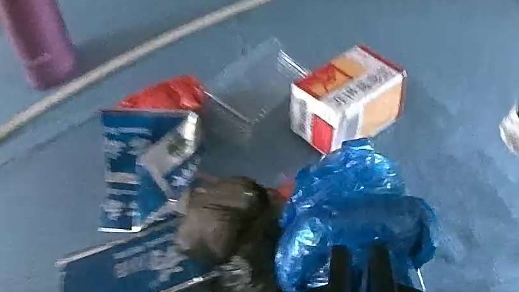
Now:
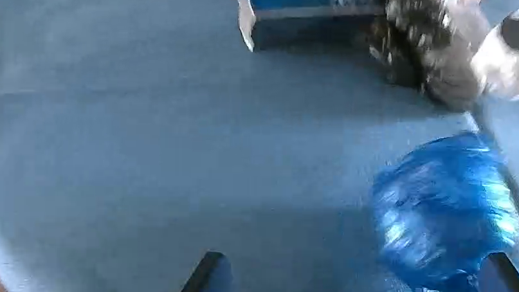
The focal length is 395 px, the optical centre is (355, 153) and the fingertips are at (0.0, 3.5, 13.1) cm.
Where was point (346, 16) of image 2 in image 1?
out of view
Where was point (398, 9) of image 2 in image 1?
[239, 272]
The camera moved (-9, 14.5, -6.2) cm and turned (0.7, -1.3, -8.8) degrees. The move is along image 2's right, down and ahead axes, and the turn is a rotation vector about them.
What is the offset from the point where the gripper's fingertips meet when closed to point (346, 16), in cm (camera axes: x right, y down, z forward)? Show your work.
Match in image 1: out of view, so can't triangulate
Depth by eye ≈ 23.9 cm
Right of the camera ≈ -0.6 cm
Down from the camera ≈ -8.6 cm
Offset = (right, down, depth) − fingertips = (-0.6, -8.6, 23.9) − (0.0, 3.5, 13.1) = (-0.6, -12.1, 10.8) cm
Between the fingers? no
